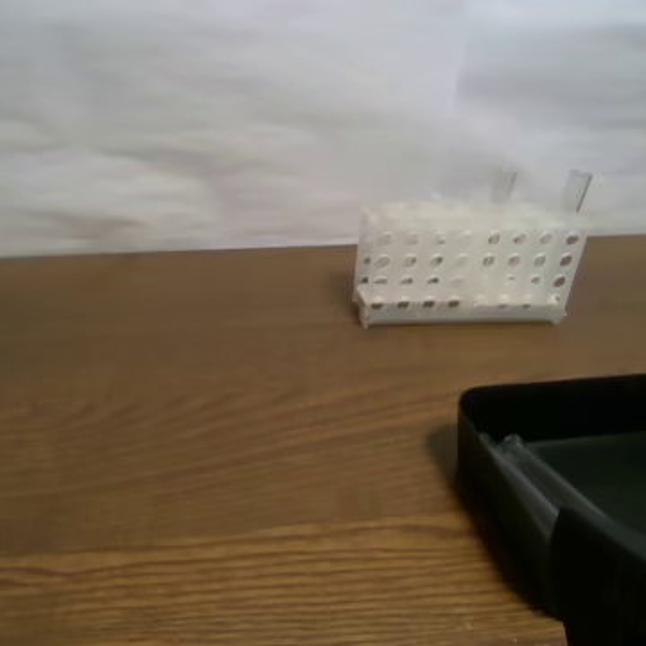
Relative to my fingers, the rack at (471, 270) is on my right.
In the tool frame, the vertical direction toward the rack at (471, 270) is down.
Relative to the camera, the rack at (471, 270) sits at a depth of 19 inches.
